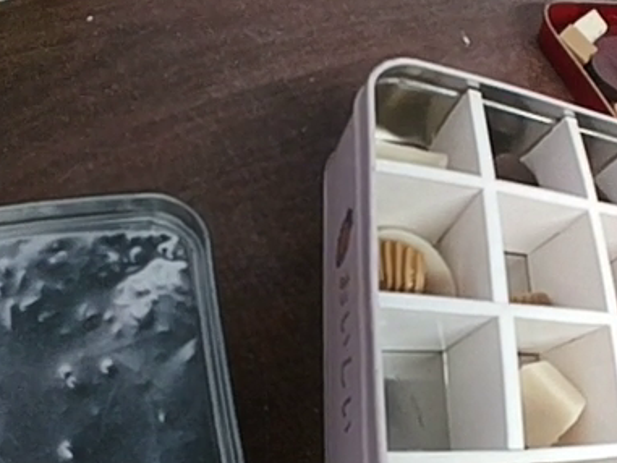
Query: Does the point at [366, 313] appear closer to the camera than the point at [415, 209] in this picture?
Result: yes
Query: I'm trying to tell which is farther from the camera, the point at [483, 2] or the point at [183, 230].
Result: the point at [483, 2]
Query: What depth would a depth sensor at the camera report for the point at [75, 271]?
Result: 18.5 cm
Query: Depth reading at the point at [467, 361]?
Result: 17.6 cm
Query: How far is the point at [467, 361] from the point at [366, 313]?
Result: 5.2 cm
